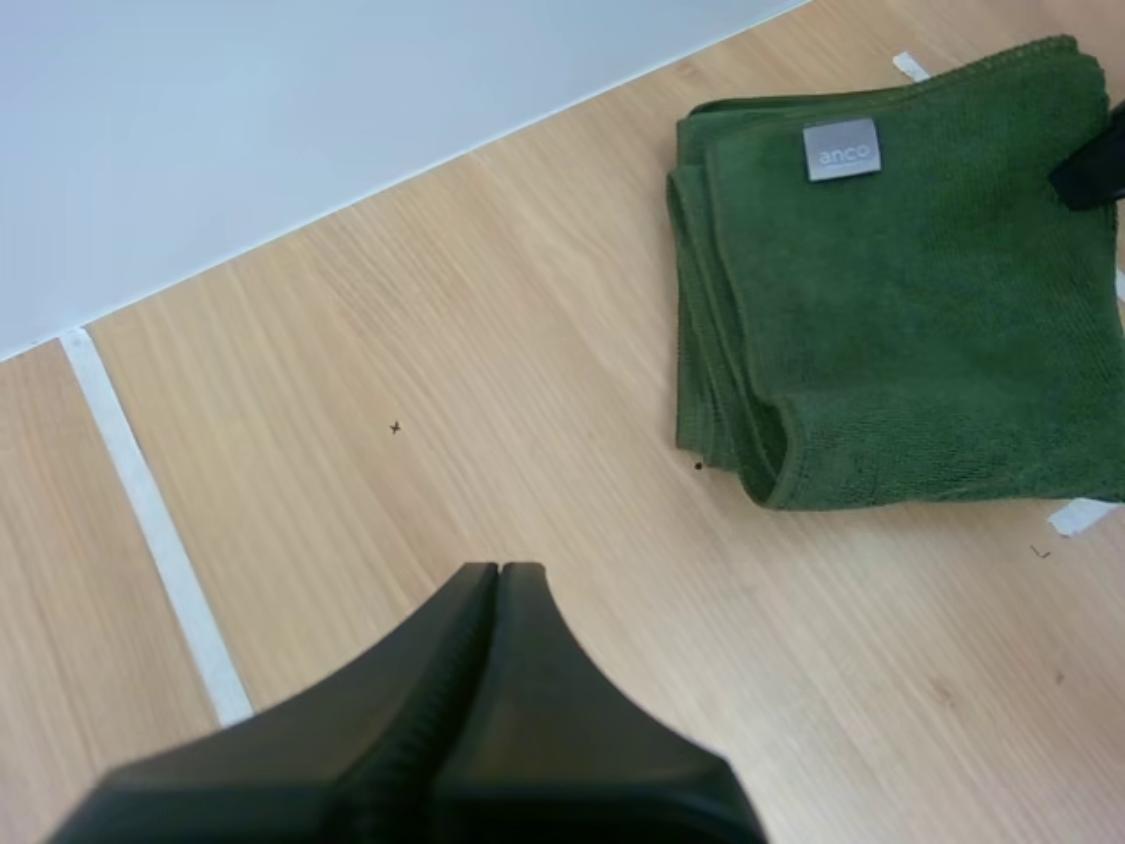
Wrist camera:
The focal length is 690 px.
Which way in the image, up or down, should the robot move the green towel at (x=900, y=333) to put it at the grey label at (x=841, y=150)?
Up
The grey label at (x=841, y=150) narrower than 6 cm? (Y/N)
Y
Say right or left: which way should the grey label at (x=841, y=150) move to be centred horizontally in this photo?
Left
